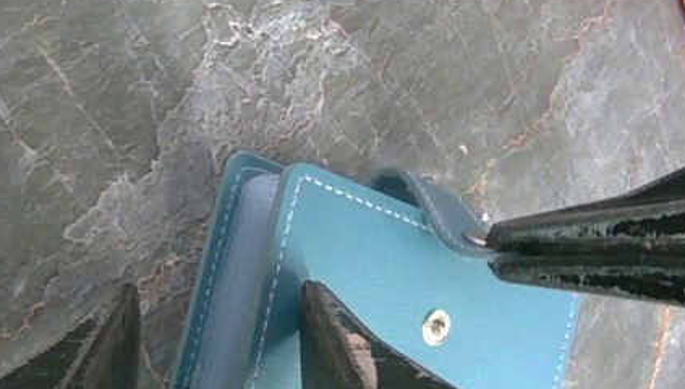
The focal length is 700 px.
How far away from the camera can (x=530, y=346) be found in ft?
0.645

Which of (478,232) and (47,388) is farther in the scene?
(478,232)

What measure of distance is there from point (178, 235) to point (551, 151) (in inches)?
5.96

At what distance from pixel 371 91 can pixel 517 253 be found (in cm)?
6.9

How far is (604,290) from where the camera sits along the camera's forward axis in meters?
0.145

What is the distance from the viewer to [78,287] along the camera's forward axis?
144 mm

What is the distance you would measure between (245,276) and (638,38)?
220mm

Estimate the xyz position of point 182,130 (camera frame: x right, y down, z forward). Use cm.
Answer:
(-3.8, -1.5, 16.3)

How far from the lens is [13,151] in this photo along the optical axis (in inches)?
5.35

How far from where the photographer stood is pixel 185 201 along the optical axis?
16.3cm

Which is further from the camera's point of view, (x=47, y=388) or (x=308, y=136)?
(x=308, y=136)

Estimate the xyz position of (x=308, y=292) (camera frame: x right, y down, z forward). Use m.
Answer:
(-0.007, 0.019, 0.138)

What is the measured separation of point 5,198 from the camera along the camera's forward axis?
0.134m

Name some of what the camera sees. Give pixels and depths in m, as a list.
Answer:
- card holder [371, 268]: 0.162 m

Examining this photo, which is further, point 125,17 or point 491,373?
point 491,373

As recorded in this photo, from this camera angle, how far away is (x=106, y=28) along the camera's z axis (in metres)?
0.151

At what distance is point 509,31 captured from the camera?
0.812 feet

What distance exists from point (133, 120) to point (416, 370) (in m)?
0.089
